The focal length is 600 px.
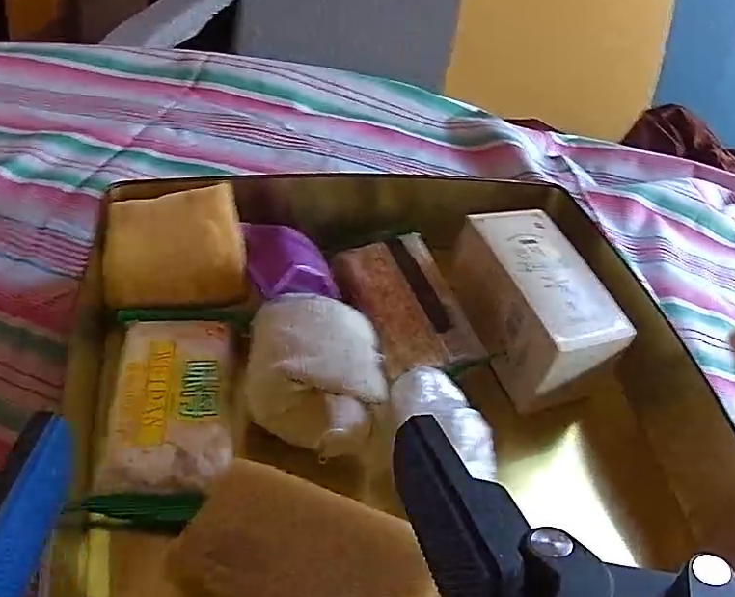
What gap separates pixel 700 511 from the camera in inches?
9.65

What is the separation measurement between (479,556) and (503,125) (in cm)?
46.4

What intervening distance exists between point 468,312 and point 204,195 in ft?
0.492

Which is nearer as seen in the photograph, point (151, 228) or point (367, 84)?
point (151, 228)

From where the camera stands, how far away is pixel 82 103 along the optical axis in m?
0.442

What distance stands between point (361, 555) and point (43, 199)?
30.9cm

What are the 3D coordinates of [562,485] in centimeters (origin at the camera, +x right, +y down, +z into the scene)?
(9.6, 8.8, 26.3)

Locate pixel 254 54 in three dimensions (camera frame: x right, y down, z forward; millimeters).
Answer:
(-189, -434, 977)

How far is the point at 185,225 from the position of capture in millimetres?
270

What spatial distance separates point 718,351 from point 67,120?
524mm

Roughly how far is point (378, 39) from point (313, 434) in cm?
86.8

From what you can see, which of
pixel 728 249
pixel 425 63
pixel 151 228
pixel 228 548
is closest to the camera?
pixel 228 548

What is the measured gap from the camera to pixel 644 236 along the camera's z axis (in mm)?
447

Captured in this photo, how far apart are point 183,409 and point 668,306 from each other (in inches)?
13.13

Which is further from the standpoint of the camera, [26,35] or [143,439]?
[26,35]

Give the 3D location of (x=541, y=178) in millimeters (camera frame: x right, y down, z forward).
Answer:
(136, -88, 434)

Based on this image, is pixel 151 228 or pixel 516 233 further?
pixel 516 233

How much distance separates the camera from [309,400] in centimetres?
22.5

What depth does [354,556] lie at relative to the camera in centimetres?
16.3

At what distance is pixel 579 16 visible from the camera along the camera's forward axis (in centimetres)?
88.6

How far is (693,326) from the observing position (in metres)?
0.374

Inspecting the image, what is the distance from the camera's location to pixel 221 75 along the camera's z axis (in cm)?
48.7

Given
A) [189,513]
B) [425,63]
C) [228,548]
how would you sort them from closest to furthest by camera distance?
1. [228,548]
2. [189,513]
3. [425,63]
